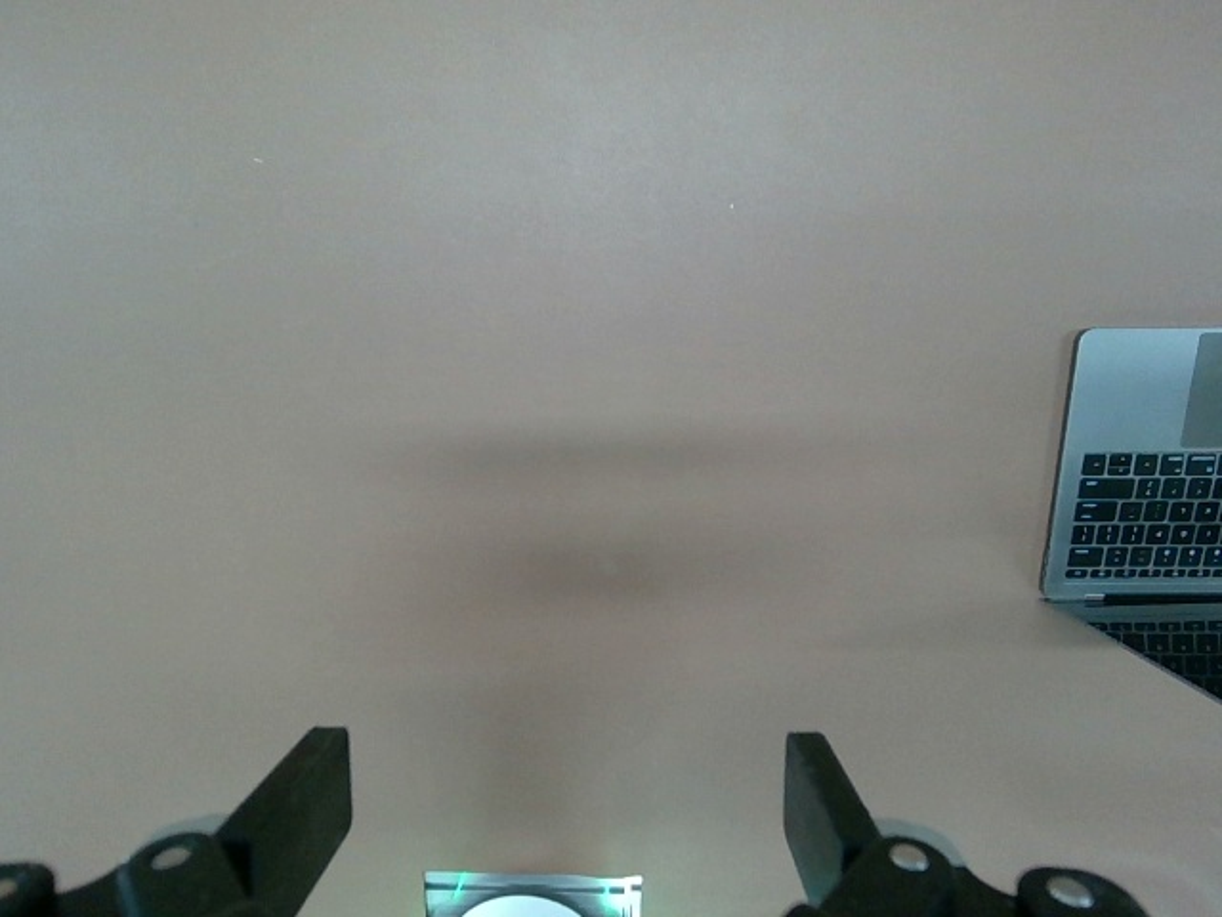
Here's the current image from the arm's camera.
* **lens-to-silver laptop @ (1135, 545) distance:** 56.2 centimetres
